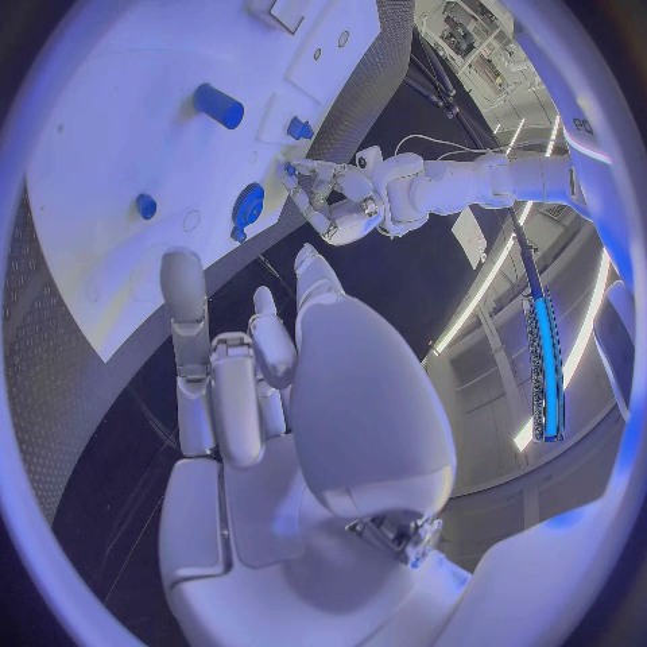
1. At what distance from the camera does point (316, 130) appear?
Estimated at 0.258 m.
2. If you measured from the camera, would point (232, 182) or point (426, 347) be closer?
Point (232, 182).
3. Depth of point (312, 119) from the viewer?
The depth is 0.220 m.
4. Depth estimate for point (298, 120), please.
0.183 m.
5. Let me know the depth of point (463, 365).
About 2.207 m from the camera.
